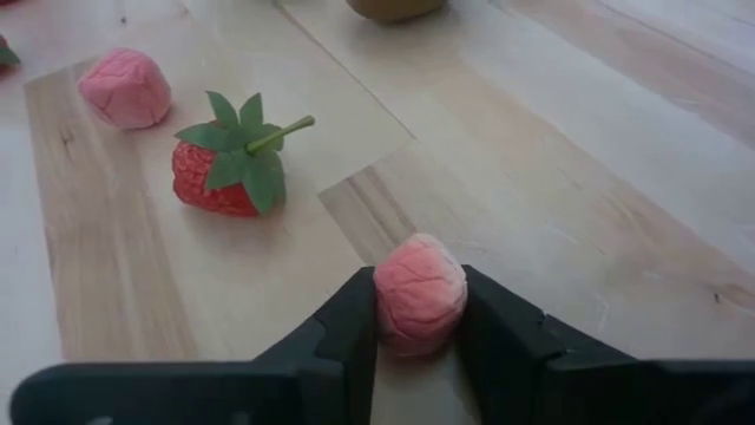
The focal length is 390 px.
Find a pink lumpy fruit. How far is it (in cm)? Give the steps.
Position in the image: (420, 293)
Endpoints: (381, 329), (458, 262)
Span in pixels = sqrt((458 - 381)**2 + (329 - 262)**2) = 102 px
Actual span ~ 2.5 cm
Distance from the camera = focal length * actual span / span in pixels = 390 * 2.5 / 102 = 9.6 cm
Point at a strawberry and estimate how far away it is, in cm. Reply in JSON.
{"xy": [227, 175], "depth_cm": 11.5}
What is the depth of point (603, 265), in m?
0.114
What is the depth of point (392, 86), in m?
0.166
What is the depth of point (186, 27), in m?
0.208
